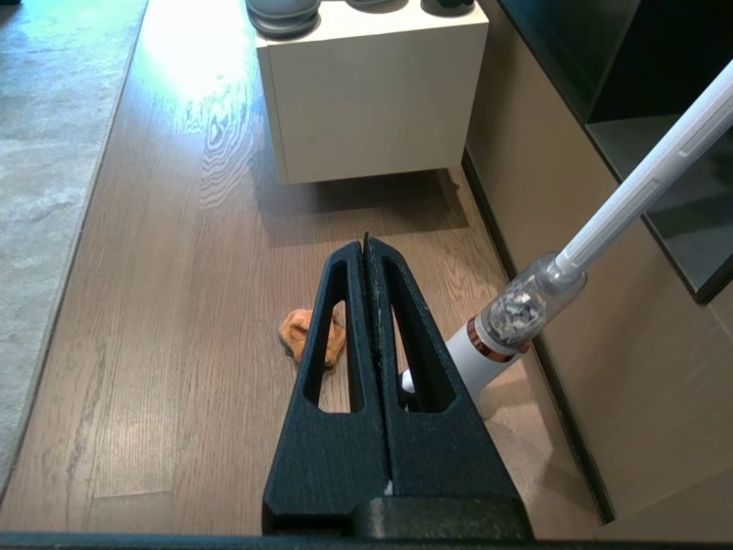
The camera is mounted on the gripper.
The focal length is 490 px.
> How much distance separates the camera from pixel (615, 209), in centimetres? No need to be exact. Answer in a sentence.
Pixel (615, 209) has a depth from the camera of 53 cm.
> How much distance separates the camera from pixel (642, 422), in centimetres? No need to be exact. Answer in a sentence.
Pixel (642, 422) has a depth from the camera of 65 cm.
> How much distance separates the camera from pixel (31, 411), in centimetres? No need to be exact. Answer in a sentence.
Pixel (31, 411) has a depth from the camera of 80 cm.
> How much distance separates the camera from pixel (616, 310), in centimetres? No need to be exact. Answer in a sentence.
Pixel (616, 310) has a depth from the camera of 68 cm.
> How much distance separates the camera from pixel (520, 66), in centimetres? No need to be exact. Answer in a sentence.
Pixel (520, 66) has a depth from the camera of 86 cm.
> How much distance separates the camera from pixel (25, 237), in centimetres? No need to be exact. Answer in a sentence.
Pixel (25, 237) has a depth from the camera of 104 cm.
